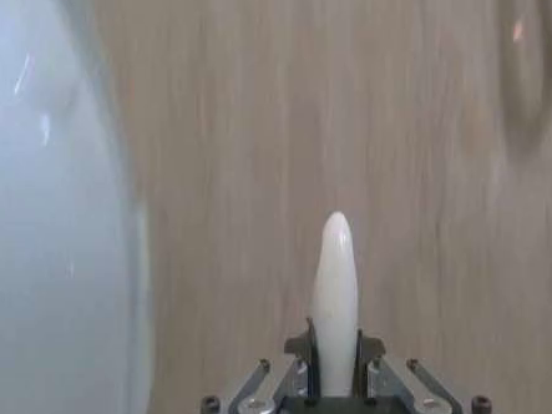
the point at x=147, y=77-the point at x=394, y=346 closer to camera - The point at x=394, y=346
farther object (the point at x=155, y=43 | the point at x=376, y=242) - The point at x=155, y=43
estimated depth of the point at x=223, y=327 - 0.46 meters
